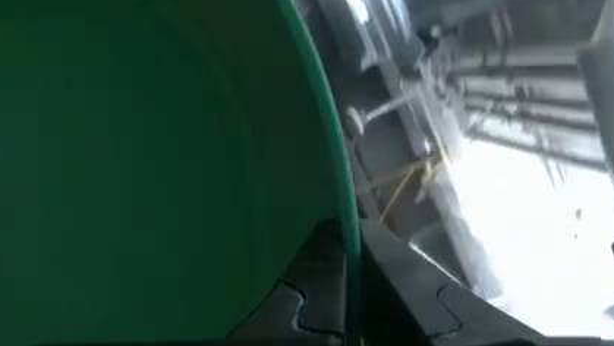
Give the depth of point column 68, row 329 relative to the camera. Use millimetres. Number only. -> 156
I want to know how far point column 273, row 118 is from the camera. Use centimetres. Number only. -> 12.7
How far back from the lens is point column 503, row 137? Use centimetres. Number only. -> 330.0
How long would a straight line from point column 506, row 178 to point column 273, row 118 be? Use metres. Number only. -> 3.611
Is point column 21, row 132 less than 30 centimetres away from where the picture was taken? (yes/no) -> yes
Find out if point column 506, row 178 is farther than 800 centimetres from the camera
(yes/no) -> no
